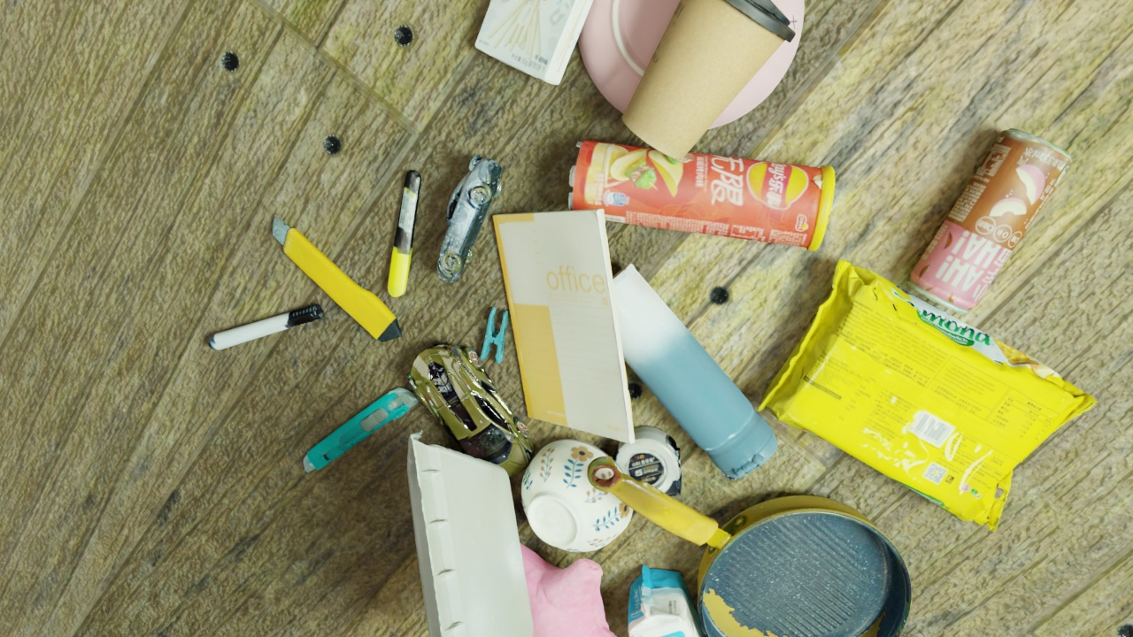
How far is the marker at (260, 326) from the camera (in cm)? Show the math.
Edges: (208, 345), (322, 310)
Real size parallel to the image plane ≈ 12.2 cm
Size in pixels = sqrt((322 - 208)^2 + (345 - 310)^2) = 119 px
Focal length ≈ 810 px
Depth = focal length * real size / size in pixels = 810 * 12.2 / 119 = 83.0 cm
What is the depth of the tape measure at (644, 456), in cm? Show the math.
Edges: (615, 455), (681, 486)
Real size parallel to the image plane ≈ 7.0 cm
Size in pixels = sqrt((681 - 615)^2 + (486 - 455)^2) = 73 px
Depth = focal length * real size / size in pixels = 810 * 7.0 / 73 = 77.7 cm
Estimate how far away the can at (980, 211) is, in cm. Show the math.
Edges: (1043, 138), (933, 302)
Real size parallel to the image plane ≈ 16.2 cm
Size in pixels = sqrt((1043 - 933)^2 + (302 - 138)^2) = 197 px
Depth = focal length * real size / size in pixels = 810 * 16.2 / 197 = 66.6 cm
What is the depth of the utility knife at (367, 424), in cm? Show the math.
Edges: (303, 464), (412, 393)
Real size parallel to the image plane ≈ 13.6 cm
Size in pixels = sqrt((412 - 303)^2 + (464 - 393)^2) = 130 px
Depth = focal length * real size / size in pixels = 810 * 13.6 / 130 = 84.7 cm
